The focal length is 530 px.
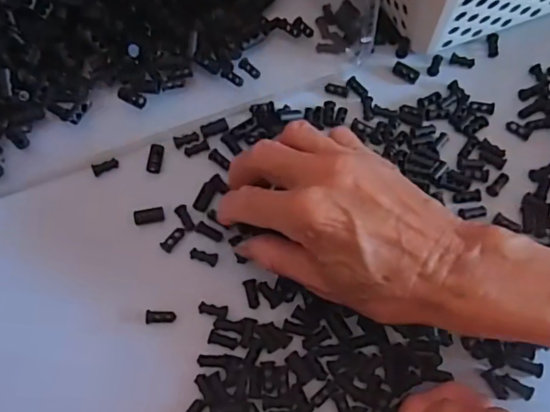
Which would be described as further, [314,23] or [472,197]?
[314,23]

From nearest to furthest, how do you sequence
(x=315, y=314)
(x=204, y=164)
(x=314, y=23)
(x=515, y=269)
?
(x=515, y=269)
(x=315, y=314)
(x=204, y=164)
(x=314, y=23)

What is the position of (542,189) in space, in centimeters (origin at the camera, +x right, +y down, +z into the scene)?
(16.6, -1.0, 32.7)

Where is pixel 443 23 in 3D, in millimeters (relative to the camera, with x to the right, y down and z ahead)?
(106, -115, 332)

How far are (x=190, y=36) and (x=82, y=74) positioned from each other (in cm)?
7.8

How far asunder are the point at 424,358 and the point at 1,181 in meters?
0.274

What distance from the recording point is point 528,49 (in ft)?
1.207

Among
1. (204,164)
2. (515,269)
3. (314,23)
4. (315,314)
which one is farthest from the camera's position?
(314,23)

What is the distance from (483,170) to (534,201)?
0.035 m

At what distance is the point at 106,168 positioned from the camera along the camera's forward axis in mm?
337

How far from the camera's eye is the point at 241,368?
0.288m

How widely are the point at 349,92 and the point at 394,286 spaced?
16.6cm

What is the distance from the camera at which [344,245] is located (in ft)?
0.789

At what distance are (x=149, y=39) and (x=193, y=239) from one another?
0.145 metres

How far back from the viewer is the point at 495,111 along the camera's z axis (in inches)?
13.74

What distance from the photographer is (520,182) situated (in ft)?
1.081

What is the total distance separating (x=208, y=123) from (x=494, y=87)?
0.639 feet

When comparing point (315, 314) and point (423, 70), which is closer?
point (315, 314)

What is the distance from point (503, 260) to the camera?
23.4 centimetres

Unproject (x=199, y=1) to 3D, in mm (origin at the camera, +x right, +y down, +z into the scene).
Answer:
(-54, -146, 375)

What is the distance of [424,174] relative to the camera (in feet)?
1.087

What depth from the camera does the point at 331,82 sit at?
0.362 m

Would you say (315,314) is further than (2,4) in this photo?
No
